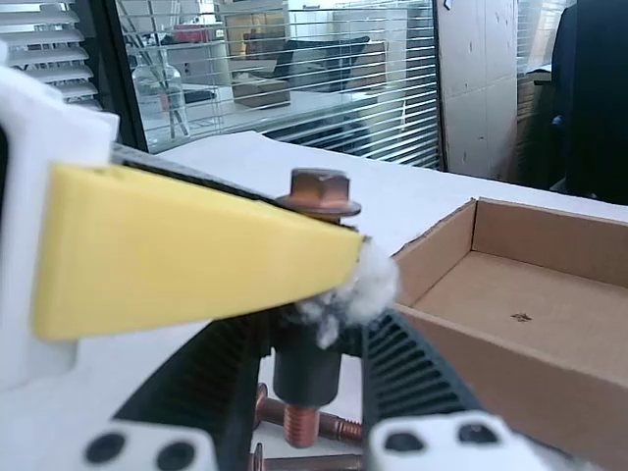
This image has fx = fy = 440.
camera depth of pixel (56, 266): 60 mm
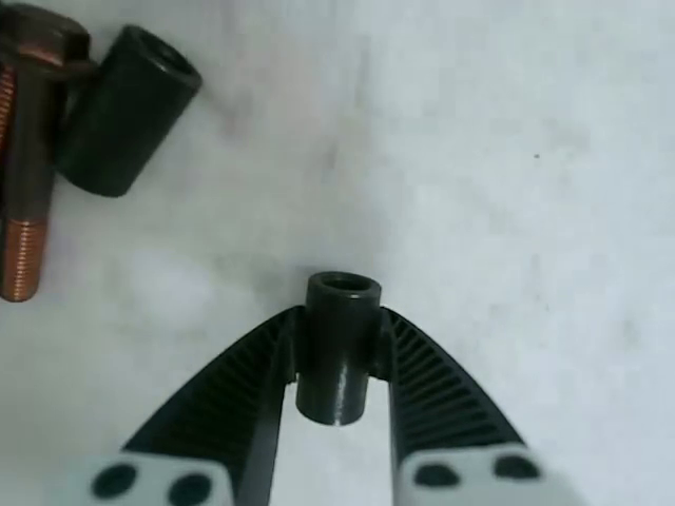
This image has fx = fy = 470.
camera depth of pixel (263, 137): 115 mm
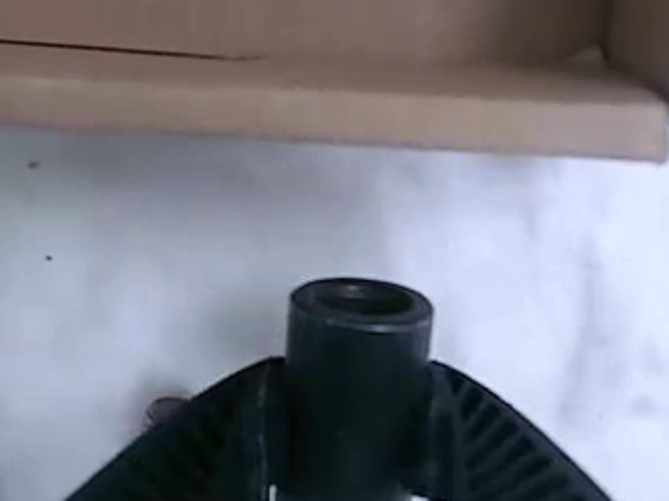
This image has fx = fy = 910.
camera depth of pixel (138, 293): 148 mm
